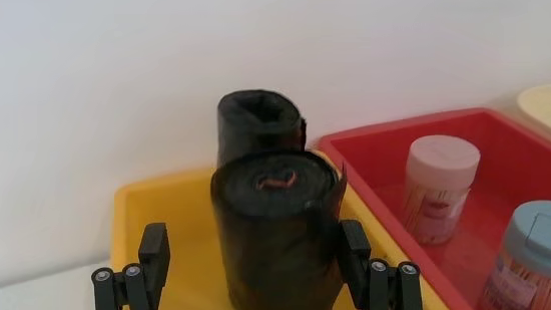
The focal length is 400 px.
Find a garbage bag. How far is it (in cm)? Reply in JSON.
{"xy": [273, 221], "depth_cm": 13.4}
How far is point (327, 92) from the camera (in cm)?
34.5
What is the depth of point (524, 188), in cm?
34.7
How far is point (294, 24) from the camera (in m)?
0.303
